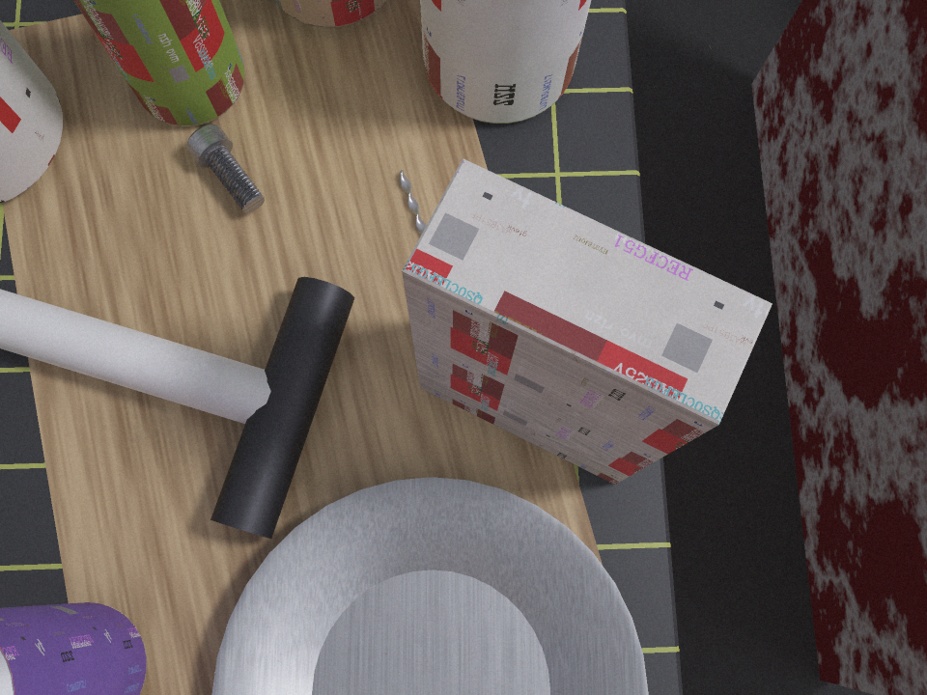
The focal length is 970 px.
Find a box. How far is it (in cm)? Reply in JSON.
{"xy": [571, 327], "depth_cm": 26.4}
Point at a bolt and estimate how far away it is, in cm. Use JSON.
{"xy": [224, 165], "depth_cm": 44.1}
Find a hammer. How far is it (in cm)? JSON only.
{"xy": [208, 383], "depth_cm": 40.7}
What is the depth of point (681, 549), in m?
1.212
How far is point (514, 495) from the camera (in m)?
0.405
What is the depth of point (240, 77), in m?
0.457
